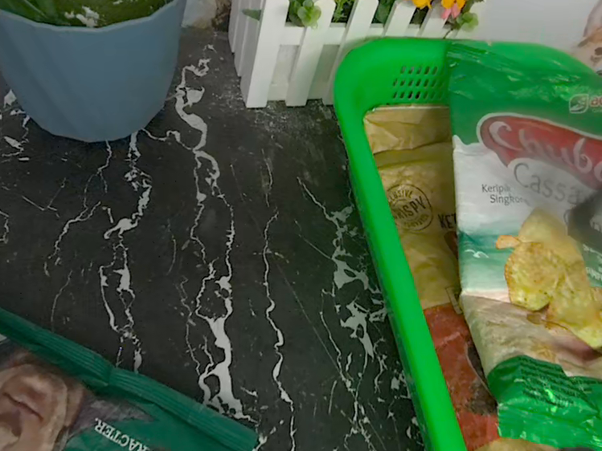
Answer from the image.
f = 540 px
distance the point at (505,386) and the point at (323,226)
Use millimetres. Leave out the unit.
188
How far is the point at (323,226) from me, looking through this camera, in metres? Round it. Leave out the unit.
0.44
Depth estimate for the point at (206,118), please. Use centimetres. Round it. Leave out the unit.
47
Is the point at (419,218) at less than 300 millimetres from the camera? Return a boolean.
false
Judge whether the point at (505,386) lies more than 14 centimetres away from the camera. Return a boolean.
true
